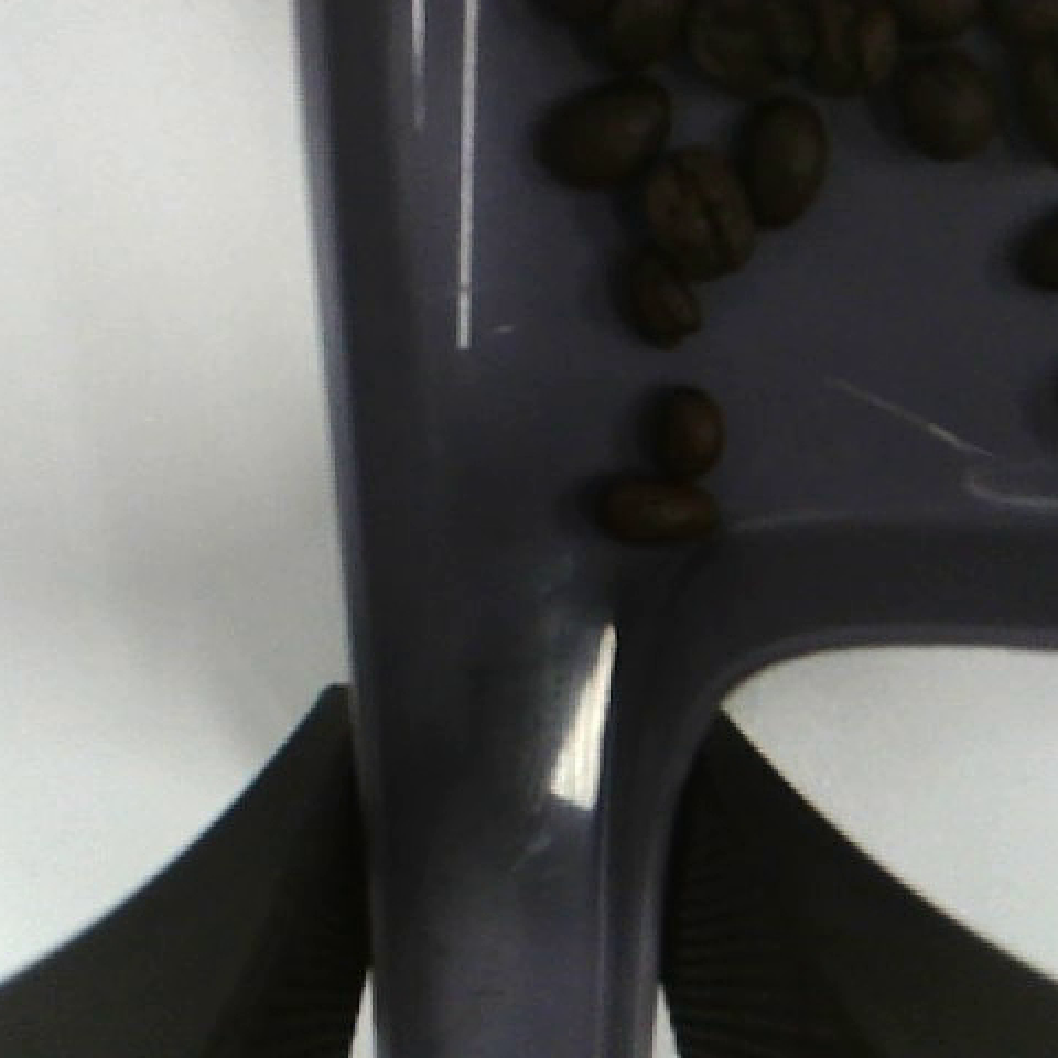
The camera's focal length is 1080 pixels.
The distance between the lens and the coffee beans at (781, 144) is 10.6 centimeters.
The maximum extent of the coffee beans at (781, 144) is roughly 1.2 centimeters.
